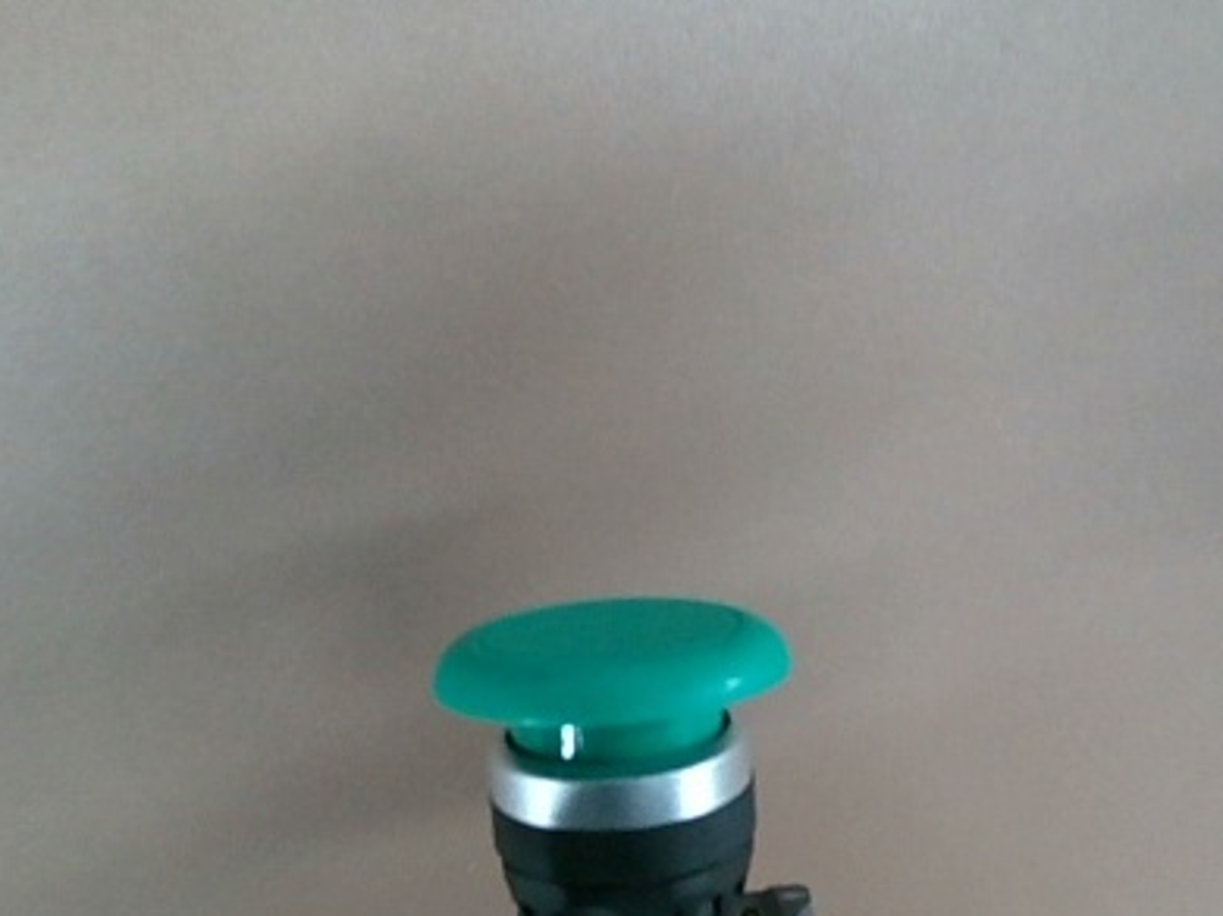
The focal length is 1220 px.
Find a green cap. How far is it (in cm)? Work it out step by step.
Pixel: (631, 682)
Edges: (434, 683), (779, 683)
Size in the image = 779 - 434 = 345 px
True size ~ 3.7 cm
Depth = focal length * true size / size in the image = 1220 * 3.7 / 345 = 13.1 cm
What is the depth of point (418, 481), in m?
0.285
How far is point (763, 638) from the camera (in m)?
0.135
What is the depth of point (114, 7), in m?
0.242
